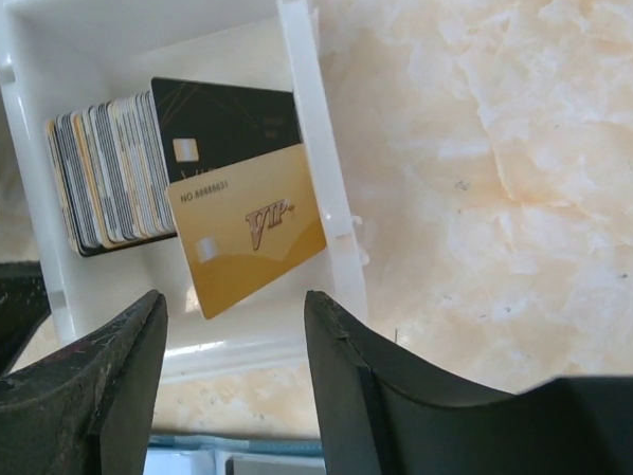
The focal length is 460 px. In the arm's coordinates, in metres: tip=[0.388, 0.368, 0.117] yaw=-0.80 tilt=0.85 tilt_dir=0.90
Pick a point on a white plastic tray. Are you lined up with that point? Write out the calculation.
White plastic tray: pixel (88, 34)
Going straight down, the gripper lands at: (252, 283)
Error right in the image ≈ -0.078 m
Error up in the image ≈ 0.111 m
Image right, in the arm's axes = (cos(yaw), sin(yaw)) = (cos(-0.80), sin(-0.80)) = (0.697, -0.717)
Image up, in the arm's axes = (-sin(yaw), cos(yaw)) = (0.717, 0.697)
Move = error right * image right + error up * image up = -0.078 * (0.697, -0.717) + 0.111 * (0.717, 0.697) = (0.025, 0.133) m
Goal = tip + move = (0.388, 0.368) + (0.025, 0.133) = (0.413, 0.501) m
Length of the move = sqrt(0.025^2 + 0.133^2) = 0.135 m
Lined up (within 0.02 m)? 0.135 >= 0.02, so no
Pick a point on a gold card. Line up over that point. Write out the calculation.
Gold card: pixel (243, 206)
Going straight down, the gripper lands at: (252, 283)
Error right in the image ≈ -0.003 m
Error up in the image ≈ 0.031 m
Image right, in the arm's axes = (cos(yaw), sin(yaw)) = (cos(-0.80), sin(-0.80)) = (0.697, -0.717)
Image up, in the arm's axes = (-sin(yaw), cos(yaw)) = (0.717, 0.697)
Move = error right * image right + error up * image up = -0.003 * (0.697, -0.717) + 0.031 * (0.717, 0.697) = (0.020, 0.024) m
Goal = tip + move = (0.388, 0.368) + (0.020, 0.024) = (0.408, 0.392) m
Length of the move = sqrt(0.020^2 + 0.024^2) = 0.031 m
Already lined up (within 0.02 m)? 0.031 >= 0.02, so no
